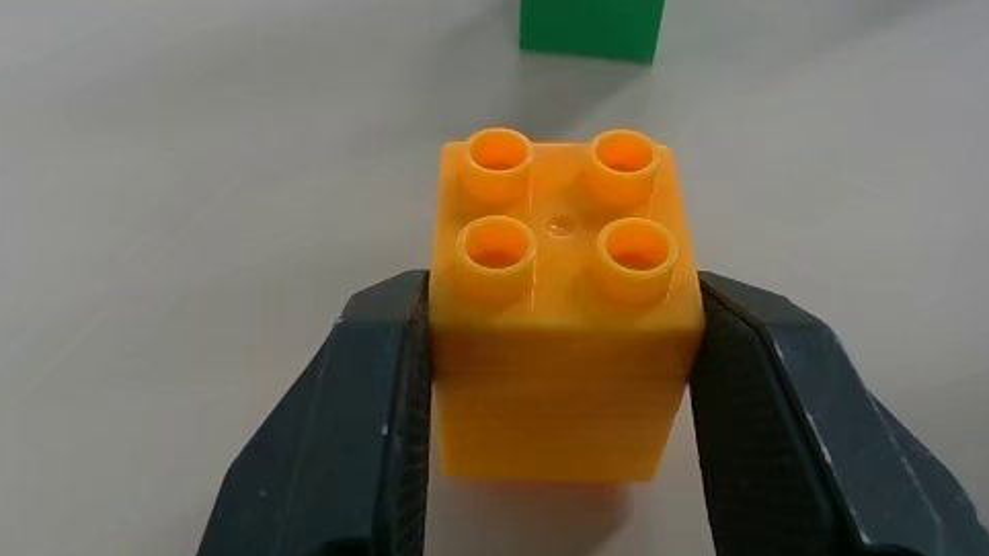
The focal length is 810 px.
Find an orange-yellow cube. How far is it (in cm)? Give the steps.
Position in the image: (567, 310)
Opposite edges: (431, 307), (702, 307)
Apparent size = 702 - 431 = 271 px
Actual size ≈ 3.0 cm
Distance = focal length × actual size / apparent size = 810 × 3.0 / 271 = 9.0 cm
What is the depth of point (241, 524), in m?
0.061
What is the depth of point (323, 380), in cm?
7.2
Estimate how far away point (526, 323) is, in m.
0.088
